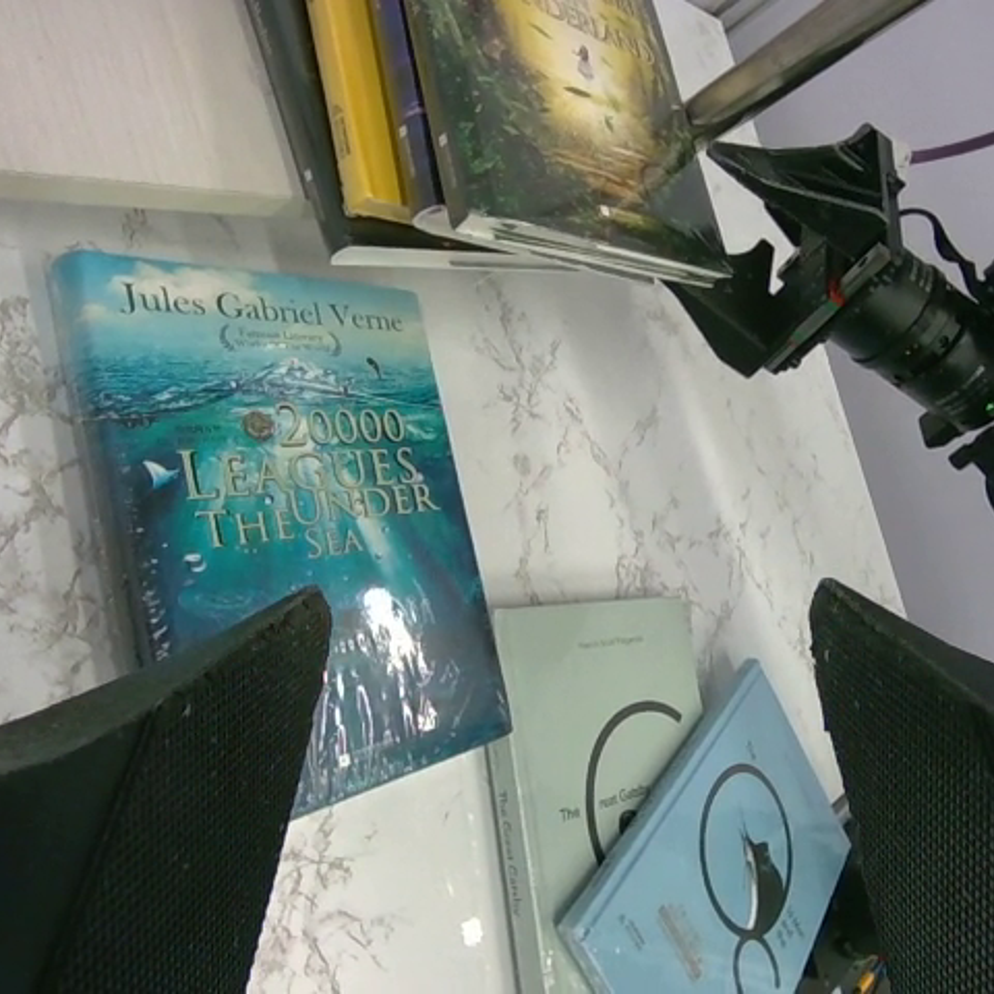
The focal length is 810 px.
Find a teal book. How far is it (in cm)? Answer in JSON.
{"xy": [266, 454], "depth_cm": 31.7}
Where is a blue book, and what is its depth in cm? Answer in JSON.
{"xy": [709, 899], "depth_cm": 42.0}
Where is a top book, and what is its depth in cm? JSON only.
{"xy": [551, 94], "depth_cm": 31.9}
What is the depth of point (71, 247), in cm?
30.9
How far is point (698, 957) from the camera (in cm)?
40.4
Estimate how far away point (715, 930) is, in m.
0.42
